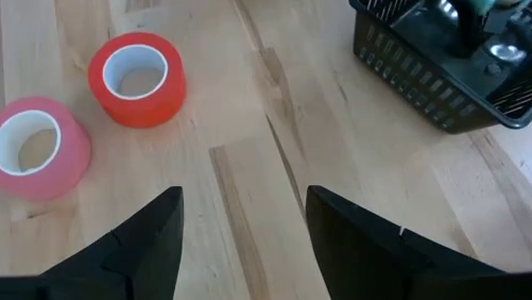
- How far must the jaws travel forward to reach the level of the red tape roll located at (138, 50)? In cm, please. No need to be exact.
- approximately 14 centimetres
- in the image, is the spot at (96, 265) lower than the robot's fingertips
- yes
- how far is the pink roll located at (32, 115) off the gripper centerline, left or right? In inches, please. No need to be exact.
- left: 5 inches
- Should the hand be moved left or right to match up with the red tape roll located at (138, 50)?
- left
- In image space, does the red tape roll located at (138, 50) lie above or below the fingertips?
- above
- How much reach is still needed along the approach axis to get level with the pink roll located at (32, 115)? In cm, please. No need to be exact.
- approximately 12 centimetres
